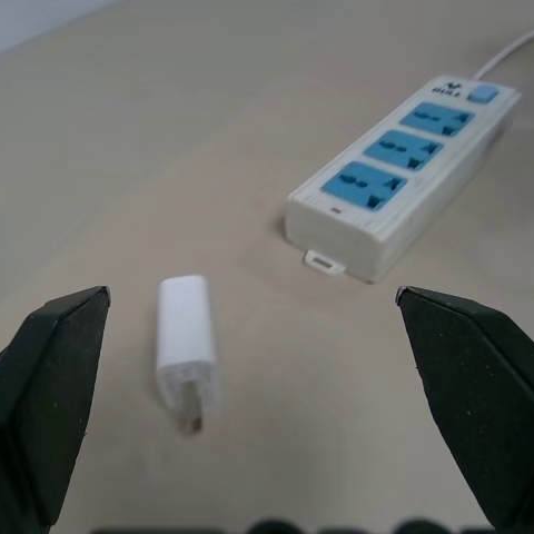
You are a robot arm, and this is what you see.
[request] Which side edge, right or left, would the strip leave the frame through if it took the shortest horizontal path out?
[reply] right
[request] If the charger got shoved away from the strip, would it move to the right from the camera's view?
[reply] no
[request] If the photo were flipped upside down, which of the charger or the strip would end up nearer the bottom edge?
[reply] the strip
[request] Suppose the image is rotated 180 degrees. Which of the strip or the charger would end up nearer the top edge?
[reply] the charger
